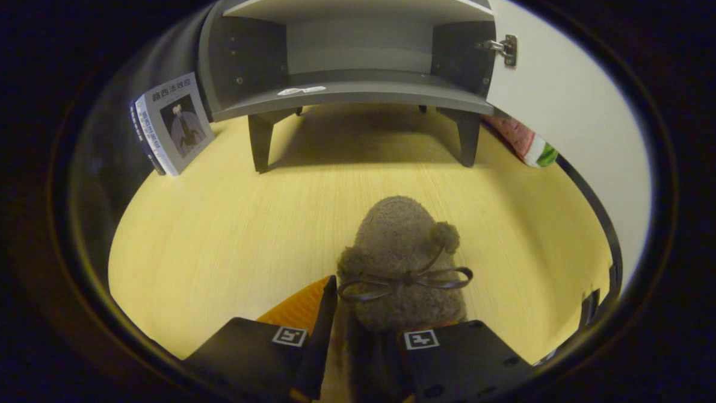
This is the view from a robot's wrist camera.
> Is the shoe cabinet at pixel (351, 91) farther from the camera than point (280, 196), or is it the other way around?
point (280, 196)
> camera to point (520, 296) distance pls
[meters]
approximately 0.128 meters
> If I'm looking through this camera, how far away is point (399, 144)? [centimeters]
approximately 30.8 centimeters
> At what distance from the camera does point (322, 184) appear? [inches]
approximately 9.6 inches
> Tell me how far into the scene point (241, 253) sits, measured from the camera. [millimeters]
approximately 175 millimeters
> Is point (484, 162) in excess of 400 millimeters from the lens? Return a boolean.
false
